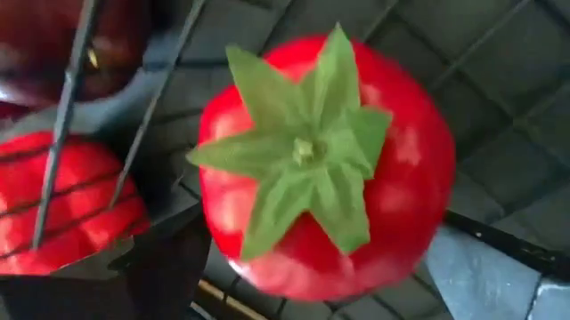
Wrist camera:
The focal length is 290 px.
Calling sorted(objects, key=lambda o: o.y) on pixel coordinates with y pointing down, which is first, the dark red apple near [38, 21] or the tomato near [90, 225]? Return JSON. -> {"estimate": "the dark red apple"}
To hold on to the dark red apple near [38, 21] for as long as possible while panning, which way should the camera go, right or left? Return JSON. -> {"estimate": "left"}
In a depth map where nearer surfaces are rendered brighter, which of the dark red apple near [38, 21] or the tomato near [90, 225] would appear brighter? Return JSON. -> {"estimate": "the dark red apple"}
